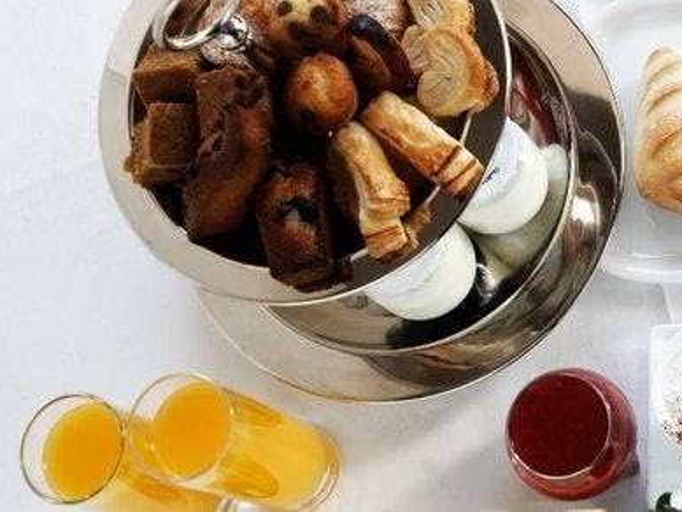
[INFO] distant one of the chocolate chip bread at (x=227, y=151), the glass of red juice at (x=572, y=435): glass of red juice
[INFO] depth order the spot at pixel (x=267, y=286) vs the spot at pixel (x=451, y=418) - farther: spot at pixel (x=451, y=418)
[INFO] distance from camera to the spot at pixel (x=85, y=414) (m): 1.19
